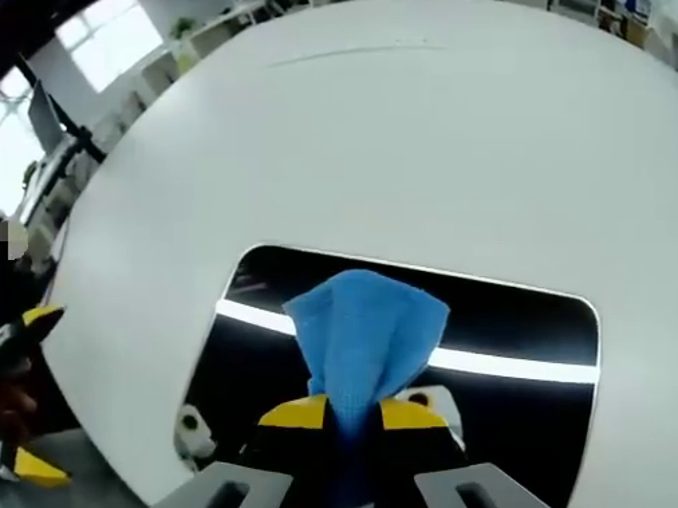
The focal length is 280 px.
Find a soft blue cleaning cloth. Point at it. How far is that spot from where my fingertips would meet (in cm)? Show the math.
Where the fingertips would meet: at (362, 387), depth ≈ 12.8 cm
Soft blue cleaning cloth: at (369, 329), depth ≈ 10.8 cm
Forward = object depth - fingertip depth = 10.8 - 12.8 = -2.0 cm
Right of the fingertips ≈ 0.0 cm
Down from the fingertips ≈ -3.3 cm
Straight-line distance = √(forward² + right² + down²) = √((-2.0)² + 0.0² + (-3.3)²) = 3.9 cm
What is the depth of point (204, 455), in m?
0.133
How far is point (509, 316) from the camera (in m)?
0.127
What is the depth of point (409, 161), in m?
0.198
